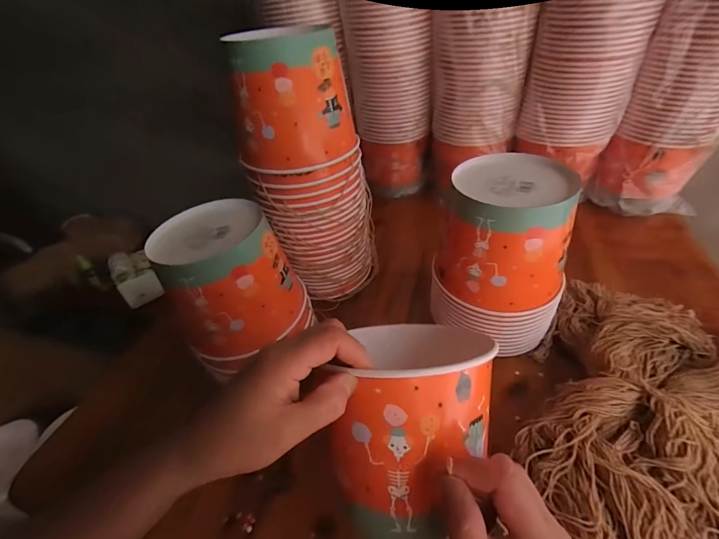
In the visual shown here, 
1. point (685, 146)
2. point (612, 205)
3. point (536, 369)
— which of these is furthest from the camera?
point (612, 205)

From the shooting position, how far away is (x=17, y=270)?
1035 mm

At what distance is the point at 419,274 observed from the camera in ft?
1.885

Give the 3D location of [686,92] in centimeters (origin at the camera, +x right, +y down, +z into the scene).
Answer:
(50.5, -27.3, 51.2)

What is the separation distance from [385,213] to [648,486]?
2.009ft

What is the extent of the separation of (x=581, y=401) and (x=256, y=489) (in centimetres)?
35.1

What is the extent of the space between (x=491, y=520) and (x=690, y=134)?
0.672 m

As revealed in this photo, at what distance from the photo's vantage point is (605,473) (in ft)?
0.946

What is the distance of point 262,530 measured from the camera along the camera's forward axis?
0.332 metres

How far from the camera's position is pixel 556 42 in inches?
20.89

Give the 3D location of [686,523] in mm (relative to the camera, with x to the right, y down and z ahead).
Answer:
(258, 201, 262)

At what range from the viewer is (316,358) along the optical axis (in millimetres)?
212

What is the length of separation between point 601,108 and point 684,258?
279 millimetres

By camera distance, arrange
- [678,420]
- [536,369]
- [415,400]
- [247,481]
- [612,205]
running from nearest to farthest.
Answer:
[415,400] → [678,420] → [247,481] → [536,369] → [612,205]

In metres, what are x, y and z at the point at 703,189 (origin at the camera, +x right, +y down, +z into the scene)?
(0.774, -0.181, 0.747)

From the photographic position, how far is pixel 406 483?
0.760 ft

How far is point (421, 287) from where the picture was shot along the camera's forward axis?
0.549m

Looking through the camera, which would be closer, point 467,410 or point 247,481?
point 467,410

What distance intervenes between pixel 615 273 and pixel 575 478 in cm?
37.8

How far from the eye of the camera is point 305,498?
1.122 feet

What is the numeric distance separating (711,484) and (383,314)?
1.199ft
